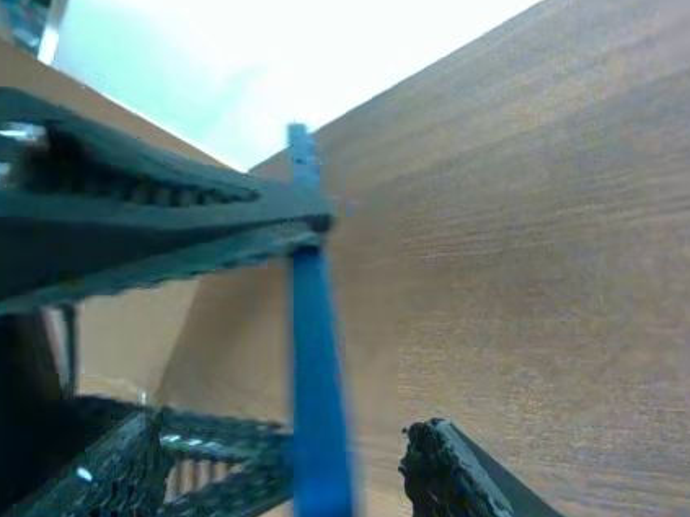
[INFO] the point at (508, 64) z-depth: 48.4 cm
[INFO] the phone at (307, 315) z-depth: 8.6 cm
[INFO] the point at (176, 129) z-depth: 87.3 cm
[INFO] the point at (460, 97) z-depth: 52.2 cm
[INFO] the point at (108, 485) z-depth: 6.8 cm
